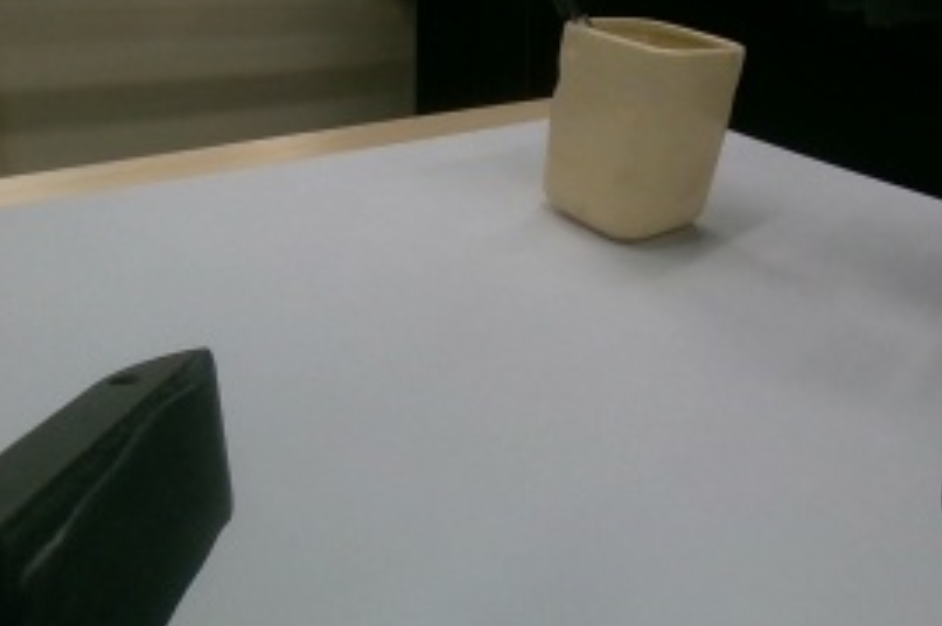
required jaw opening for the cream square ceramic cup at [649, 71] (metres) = 0.10
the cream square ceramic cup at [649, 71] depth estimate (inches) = 15
